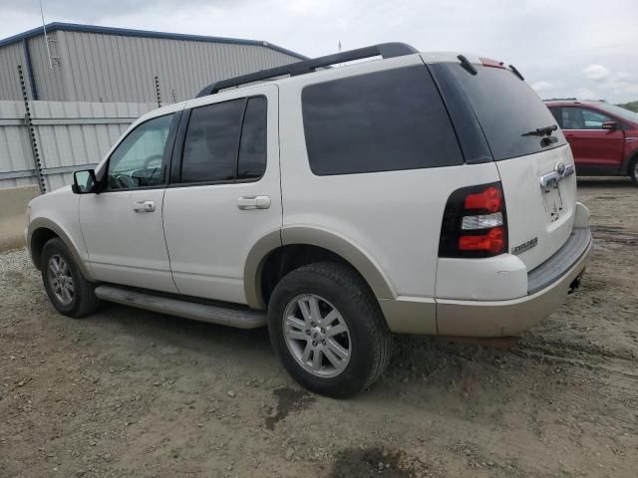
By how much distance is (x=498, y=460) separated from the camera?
7.90 feet

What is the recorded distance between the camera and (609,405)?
2.74 metres

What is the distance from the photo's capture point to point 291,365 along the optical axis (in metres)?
3.12

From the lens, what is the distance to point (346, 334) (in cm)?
289

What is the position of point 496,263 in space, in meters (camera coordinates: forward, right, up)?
(2.34, 0.85, -0.12)

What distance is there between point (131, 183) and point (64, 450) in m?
2.02

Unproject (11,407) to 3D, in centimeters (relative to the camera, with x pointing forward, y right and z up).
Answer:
(323, -202, -111)

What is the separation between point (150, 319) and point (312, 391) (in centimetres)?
225

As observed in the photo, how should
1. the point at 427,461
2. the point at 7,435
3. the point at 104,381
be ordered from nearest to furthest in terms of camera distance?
the point at 427,461, the point at 7,435, the point at 104,381

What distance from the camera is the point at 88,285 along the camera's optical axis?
15.1ft

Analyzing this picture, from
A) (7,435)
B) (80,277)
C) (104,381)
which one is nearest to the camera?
(7,435)

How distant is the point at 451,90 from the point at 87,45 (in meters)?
16.0

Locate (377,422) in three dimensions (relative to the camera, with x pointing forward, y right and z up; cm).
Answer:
(278, 33, -104)

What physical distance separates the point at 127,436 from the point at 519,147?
2.73 metres

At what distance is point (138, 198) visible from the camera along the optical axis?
3.79 meters

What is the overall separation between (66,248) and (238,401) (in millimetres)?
2573

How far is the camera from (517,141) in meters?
2.63

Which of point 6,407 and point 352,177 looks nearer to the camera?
point 352,177

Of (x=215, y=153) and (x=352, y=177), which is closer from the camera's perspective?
(x=352, y=177)

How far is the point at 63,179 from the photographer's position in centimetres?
937

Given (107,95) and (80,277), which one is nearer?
(80,277)

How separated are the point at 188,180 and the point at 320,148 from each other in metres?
1.16

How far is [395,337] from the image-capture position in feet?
11.9
